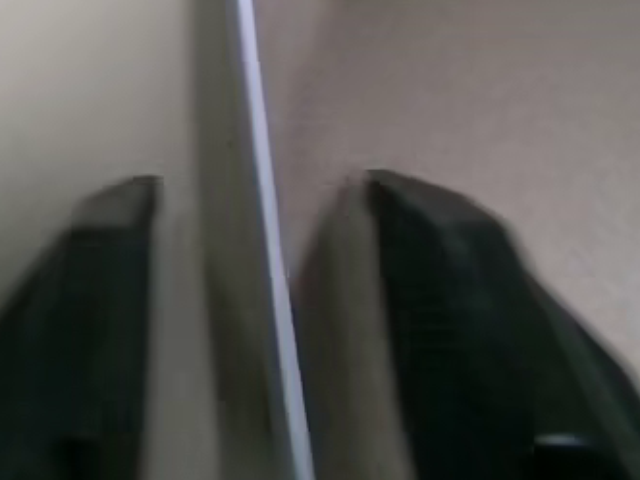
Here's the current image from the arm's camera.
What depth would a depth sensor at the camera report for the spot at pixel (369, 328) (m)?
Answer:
About 0.108 m.
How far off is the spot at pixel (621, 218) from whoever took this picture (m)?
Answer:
About 0.120 m.
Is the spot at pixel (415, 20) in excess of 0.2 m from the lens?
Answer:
No.
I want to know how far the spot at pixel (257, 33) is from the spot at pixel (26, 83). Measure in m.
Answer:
About 0.037 m.
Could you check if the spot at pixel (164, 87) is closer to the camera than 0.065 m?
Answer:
No.
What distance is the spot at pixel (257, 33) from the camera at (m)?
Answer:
About 0.116 m.
